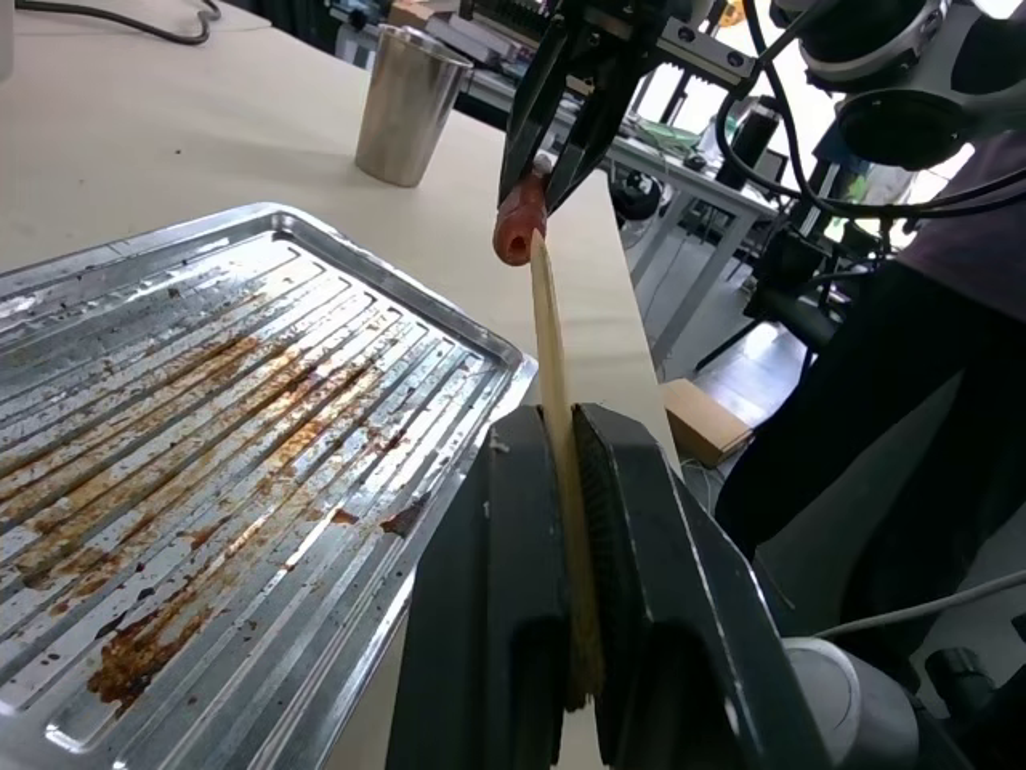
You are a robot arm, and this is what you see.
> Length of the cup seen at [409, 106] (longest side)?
104 mm
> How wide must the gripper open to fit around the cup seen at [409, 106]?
58 mm
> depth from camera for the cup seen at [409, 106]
429 mm
